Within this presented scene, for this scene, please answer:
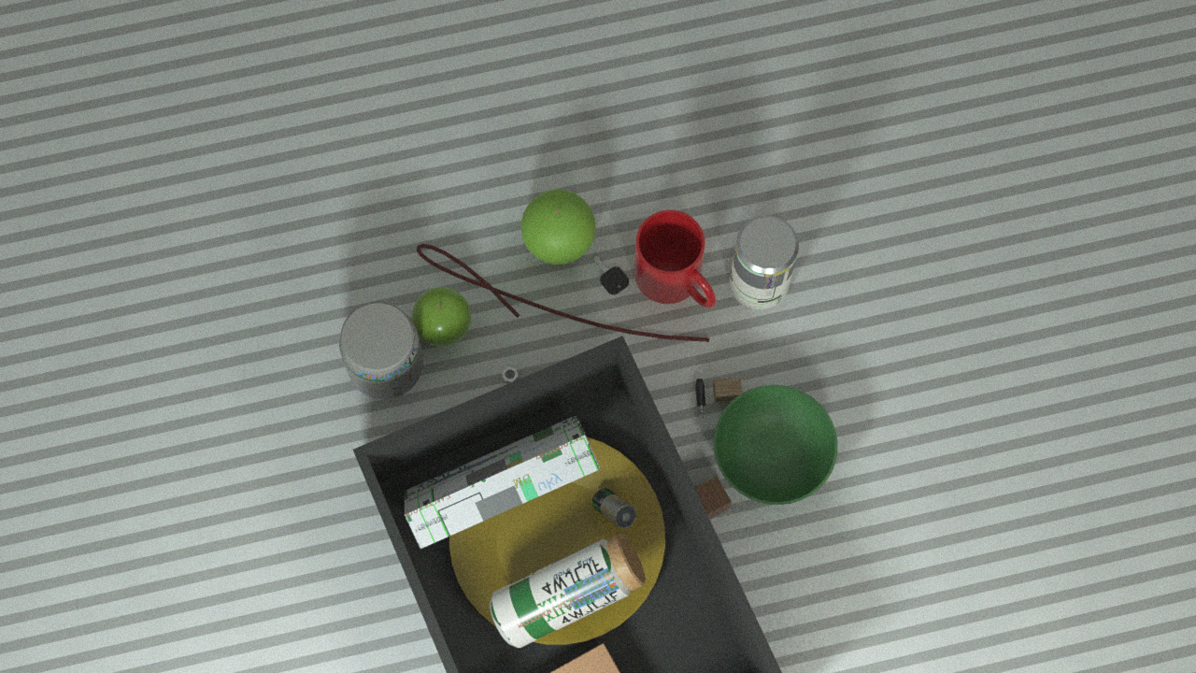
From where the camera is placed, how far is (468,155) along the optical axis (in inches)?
90.60

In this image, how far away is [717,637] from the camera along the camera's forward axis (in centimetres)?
212.5

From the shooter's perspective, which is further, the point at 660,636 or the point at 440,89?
the point at 440,89

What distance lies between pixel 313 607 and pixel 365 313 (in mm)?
312

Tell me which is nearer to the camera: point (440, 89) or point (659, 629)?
point (659, 629)

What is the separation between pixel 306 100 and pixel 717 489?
65.2 centimetres

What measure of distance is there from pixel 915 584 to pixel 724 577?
23.9cm

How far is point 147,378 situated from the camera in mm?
2217

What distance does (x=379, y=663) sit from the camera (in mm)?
2118

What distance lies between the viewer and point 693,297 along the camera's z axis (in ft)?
7.29

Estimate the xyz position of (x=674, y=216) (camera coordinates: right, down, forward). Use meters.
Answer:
(0.082, -0.129, 2.188)

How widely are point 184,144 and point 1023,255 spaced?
0.95 meters

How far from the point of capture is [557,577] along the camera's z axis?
2045 millimetres

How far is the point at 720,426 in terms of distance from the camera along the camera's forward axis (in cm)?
215.9

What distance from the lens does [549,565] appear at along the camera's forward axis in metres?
2.06

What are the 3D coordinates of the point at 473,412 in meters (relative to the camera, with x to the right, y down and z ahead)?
(-0.128, 0.078, 2.091)
